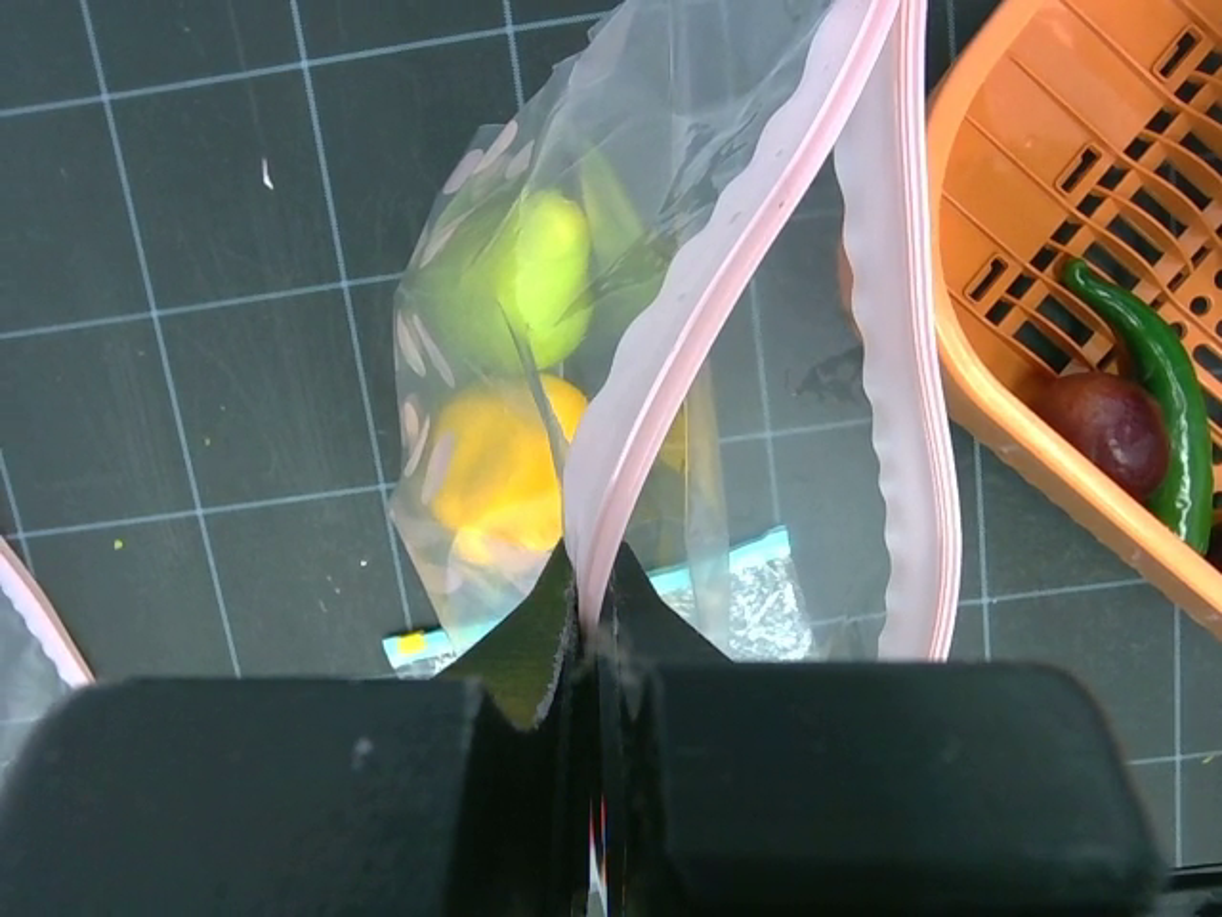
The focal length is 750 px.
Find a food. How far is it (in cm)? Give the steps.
Location: (1100, 411)
Edges: (1061, 376), (1166, 468)
Span in pixels = √((1166 − 1061)² + (468 − 376)²) = 140 px
Real span ≈ 5.9 cm
Distance from the camera = focal length × real span / span in pixels = 750 × 5.9 / 140 = 31.6 cm
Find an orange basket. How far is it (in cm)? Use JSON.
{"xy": [1075, 123], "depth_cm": 34.6}
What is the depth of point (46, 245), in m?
0.385
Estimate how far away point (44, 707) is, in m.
0.429
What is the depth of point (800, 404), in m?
0.405
